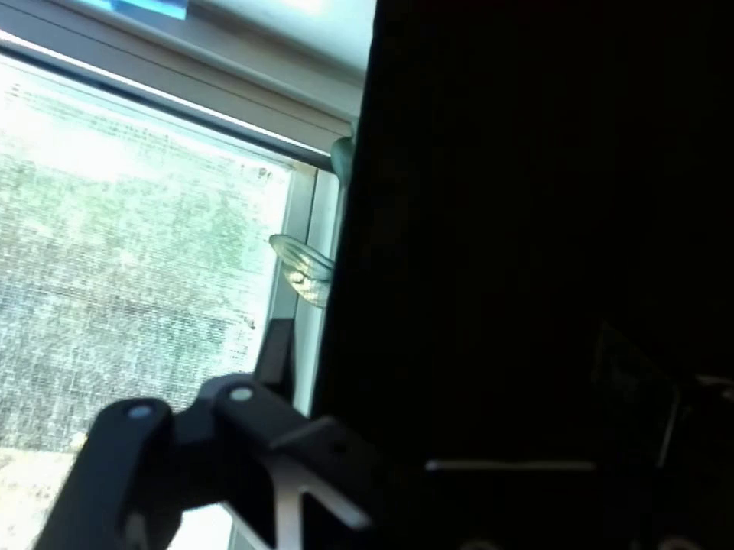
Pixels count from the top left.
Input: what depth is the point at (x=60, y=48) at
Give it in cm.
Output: 28
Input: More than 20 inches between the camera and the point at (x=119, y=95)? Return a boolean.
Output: false
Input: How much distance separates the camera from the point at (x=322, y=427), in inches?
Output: 4
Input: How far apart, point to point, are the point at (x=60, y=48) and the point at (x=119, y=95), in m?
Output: 0.04
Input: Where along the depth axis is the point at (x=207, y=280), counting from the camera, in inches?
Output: 14
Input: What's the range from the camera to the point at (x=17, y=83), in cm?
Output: 31
